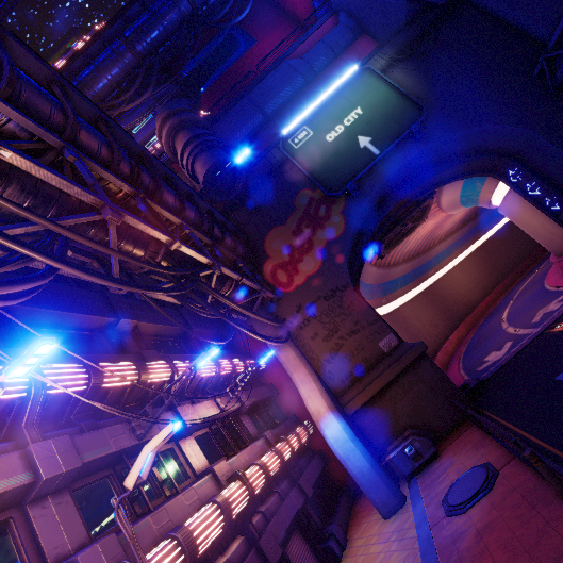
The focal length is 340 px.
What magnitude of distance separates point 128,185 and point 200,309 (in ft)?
16.3

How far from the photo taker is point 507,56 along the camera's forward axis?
19.3 meters

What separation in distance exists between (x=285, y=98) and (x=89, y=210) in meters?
21.7

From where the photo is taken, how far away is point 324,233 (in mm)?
20333

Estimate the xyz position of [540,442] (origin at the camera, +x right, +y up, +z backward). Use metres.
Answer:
(7.81, -4.83, -9.98)

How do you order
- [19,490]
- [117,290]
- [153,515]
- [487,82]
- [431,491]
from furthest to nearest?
[487,82] → [431,491] → [117,290] → [153,515] → [19,490]

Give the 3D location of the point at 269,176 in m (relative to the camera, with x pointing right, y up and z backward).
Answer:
(-0.69, 6.81, -21.86)

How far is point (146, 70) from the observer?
3960 centimetres

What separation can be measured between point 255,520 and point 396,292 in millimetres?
33198

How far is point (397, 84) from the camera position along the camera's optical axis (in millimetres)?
20946

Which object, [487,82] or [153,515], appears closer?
[153,515]

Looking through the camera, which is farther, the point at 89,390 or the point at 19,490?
the point at 89,390

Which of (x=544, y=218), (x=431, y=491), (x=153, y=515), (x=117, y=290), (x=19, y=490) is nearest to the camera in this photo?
(x=19, y=490)

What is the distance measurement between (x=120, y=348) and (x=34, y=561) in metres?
6.75

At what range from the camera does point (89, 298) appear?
12575 mm

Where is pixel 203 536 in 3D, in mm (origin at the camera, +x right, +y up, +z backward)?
(-1779, -5928, -8123)

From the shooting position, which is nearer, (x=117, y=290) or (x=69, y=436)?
(x=69, y=436)

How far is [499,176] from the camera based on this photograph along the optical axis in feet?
73.8

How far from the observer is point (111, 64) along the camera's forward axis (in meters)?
36.0

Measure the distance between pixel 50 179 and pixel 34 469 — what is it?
5532 mm

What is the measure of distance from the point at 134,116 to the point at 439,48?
33.4 meters

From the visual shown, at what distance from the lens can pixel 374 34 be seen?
78.8ft

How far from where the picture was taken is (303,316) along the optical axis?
19.7 metres
